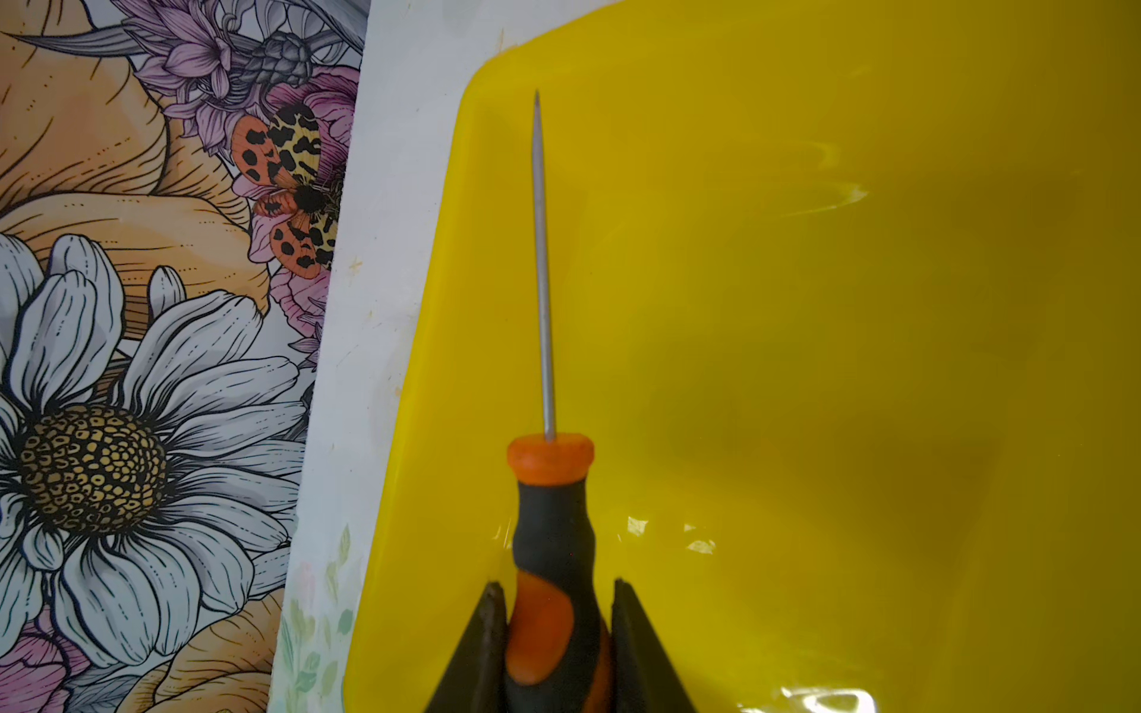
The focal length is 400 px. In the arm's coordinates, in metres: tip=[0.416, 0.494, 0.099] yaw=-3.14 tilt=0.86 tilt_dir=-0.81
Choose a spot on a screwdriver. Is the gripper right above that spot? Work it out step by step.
Screwdriver: pixel (556, 659)
Spot straight below the gripper: (685, 529)
Gap right in the image ~ 0.015 m, after correcting for the viewing angle (in raw pixels, the point is left of the landing spot)
Gap up in the image ~ 0.000 m
Image right, in the arm's axes = (cos(yaw), sin(yaw)) = (cos(-3.14), sin(-3.14)) = (-1.000, -0.002)
Image up, in the arm's axes = (-sin(yaw), cos(yaw)) = (0.002, -1.000)
Move = gap right * image right + gap up * image up = 0.015 * (-1.000, -0.002) + 0.000 * (0.002, -1.000) = (-0.015, 0.000) m
Goal = tip + move = (0.416, 0.494) + (-0.015, 0.000) = (0.401, 0.494) m
Length of the move = sqrt((-0.015)**2 + 0.000**2) = 0.015 m
Lined up (within 0.02 m)? 0.015 < 0.02, so yes
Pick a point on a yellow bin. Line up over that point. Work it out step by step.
Yellow bin: pixel (845, 186)
Spot straight below the gripper: (685, 529)
Gap right in the image ~ 0.060 m
Gap up in the image ~ 0.108 m
Image right, in the arm's axes = (cos(yaw), sin(yaw)) = (cos(-3.14), sin(-3.14)) = (-1.000, -0.002)
Image up, in the arm's axes = (-sin(yaw), cos(yaw)) = (0.002, -1.000)
Move = gap right * image right + gap up * image up = 0.060 * (-1.000, -0.002) + 0.108 * (0.002, -1.000) = (-0.060, -0.108) m
Goal = tip + move = (0.416, 0.494) + (-0.060, -0.108) = (0.356, 0.386) m
Length of the move = sqrt((-0.060)**2 + (-0.108)**2) = 0.124 m
Lined up before moving (within 0.02 m)? 0.124 >= 0.02, so no
